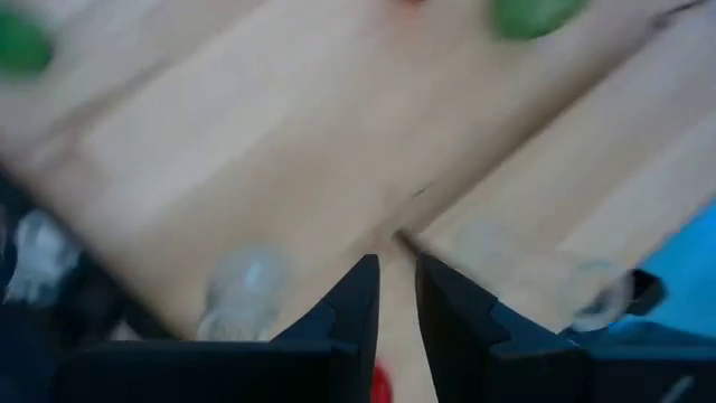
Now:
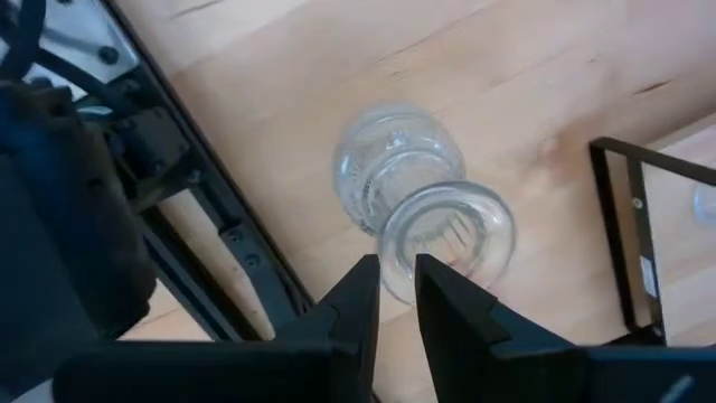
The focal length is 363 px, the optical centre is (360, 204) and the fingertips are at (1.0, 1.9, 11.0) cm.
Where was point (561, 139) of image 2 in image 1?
[376, 233]
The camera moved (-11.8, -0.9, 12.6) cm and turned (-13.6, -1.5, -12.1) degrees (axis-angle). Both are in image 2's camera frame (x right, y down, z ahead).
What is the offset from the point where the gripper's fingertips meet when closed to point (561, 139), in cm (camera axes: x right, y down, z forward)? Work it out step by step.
Same point in image 1: (376, 233)
Lens distortion: small
Without the rotation = (376, 233) rotated by (13.6, 1.5, 12.1) degrees = (388, 151)
Disparity in x = 388 − 561 = -173 px
Pixels from centre = 388 − 360 = 28 px
Depth = (focal length × move right − pixels from centre × move ahead) ÷ disparity = (363 × (-11.8) − 28 × 12.6) ÷ (-173) = (-4283.4 − 352.8) ÷ (-173) = -4636.2 ÷ (-173) = 26.8 cm
Right of the camera = (x − centre x) × depth ÷ focal length = (561 − 360) × 26.8 ÷ 363 = 14.8 cm
Down from the camera = (y − centre y) × depth ÷ focal length = (139 − 204) × 26.8 ÷ 363 = -4.8 cm
From the fingertips = (right, down, depth) − fingertips = (14.8, -4.8, 26.8) − (1.0, 1.9, 11.0) = (13.8, -6.7, 15.8) cm
If I closed now, would that point be between the fingertips? no
